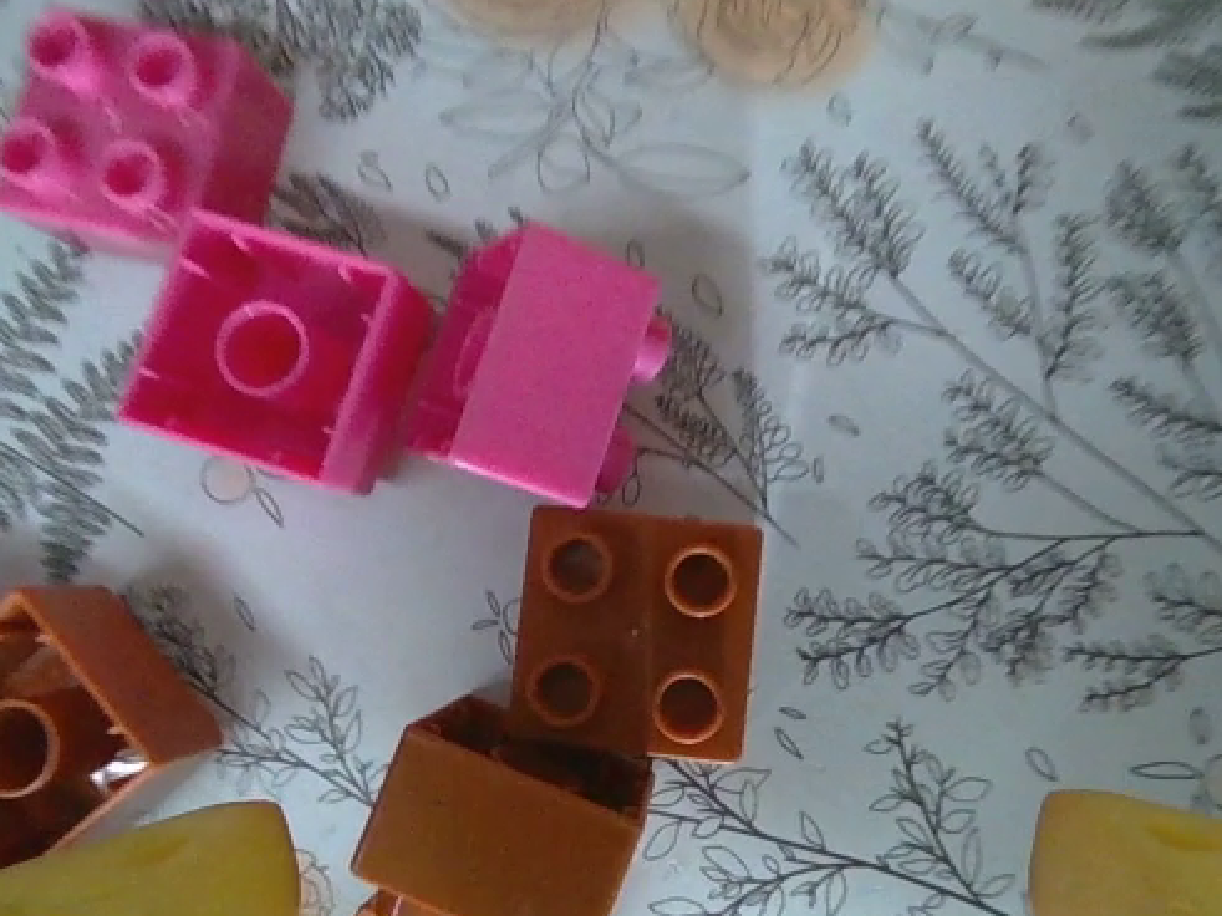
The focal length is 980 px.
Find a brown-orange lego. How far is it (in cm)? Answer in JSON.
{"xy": [501, 837], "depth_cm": 11.4}
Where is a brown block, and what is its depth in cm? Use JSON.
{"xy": [41, 725], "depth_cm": 13.6}
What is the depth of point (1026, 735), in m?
0.144
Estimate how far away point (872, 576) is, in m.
0.147
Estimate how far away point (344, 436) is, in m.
0.130
